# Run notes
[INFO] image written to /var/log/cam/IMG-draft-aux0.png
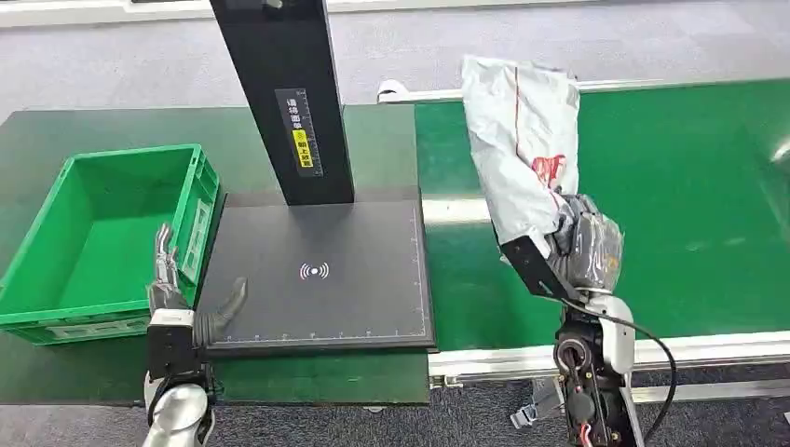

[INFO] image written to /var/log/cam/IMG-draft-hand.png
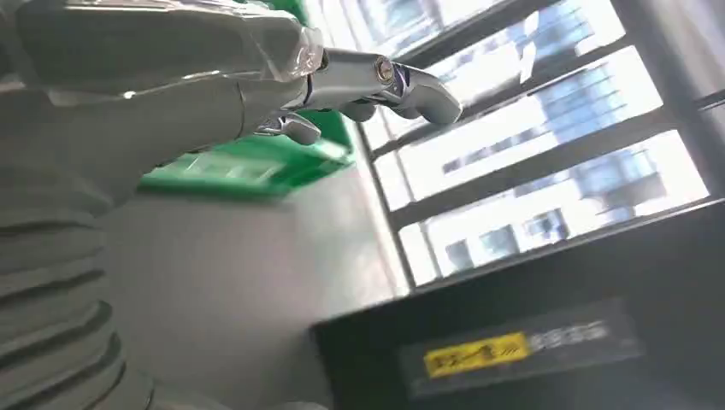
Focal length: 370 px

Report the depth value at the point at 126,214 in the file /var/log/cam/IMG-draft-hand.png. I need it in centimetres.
26.0
